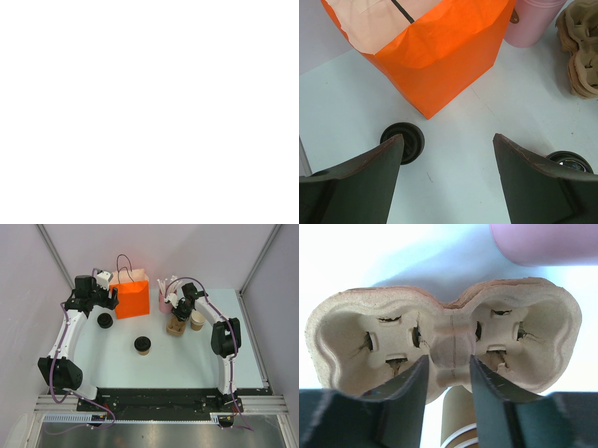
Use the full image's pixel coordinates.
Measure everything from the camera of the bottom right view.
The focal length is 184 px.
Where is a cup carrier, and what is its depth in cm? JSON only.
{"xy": [392, 331], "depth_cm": 18.0}
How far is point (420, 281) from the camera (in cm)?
19.7
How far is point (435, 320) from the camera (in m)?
0.144
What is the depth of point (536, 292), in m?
0.141
